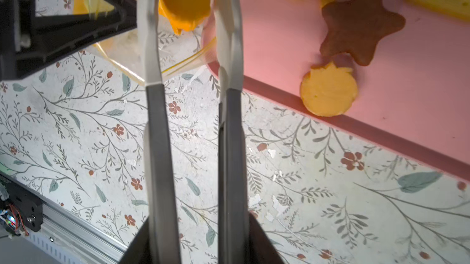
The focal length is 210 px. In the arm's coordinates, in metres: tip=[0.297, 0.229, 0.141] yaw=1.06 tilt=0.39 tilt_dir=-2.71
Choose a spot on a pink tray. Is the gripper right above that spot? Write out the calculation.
Pink tray: at (434, 106)
Spot straight below the gripper: (246, 128)
Offset right in the picture ≈ 0.141 m
Offset up in the picture ≈ 0.035 m
Picture right, in the arm's axes = (cos(yaw), sin(yaw)) = (cos(1.06), sin(1.06)) = (0.489, 0.872)
Picture up, in the arm's axes = (-sin(yaw), cos(yaw)) = (-0.872, 0.489)
Move = offset right * picture right + offset up * picture up = 0.141 * (0.489, 0.872) + 0.035 * (-0.872, 0.489) = (0.038, 0.140) m
Target = tip + move = (0.297, 0.229) + (0.038, 0.140) = (0.335, 0.369) m
Distance to move = sqrt(0.038^2 + 0.140^2) = 0.145 m
Lined up (within 0.02 m)? 0.145 >= 0.02, so no
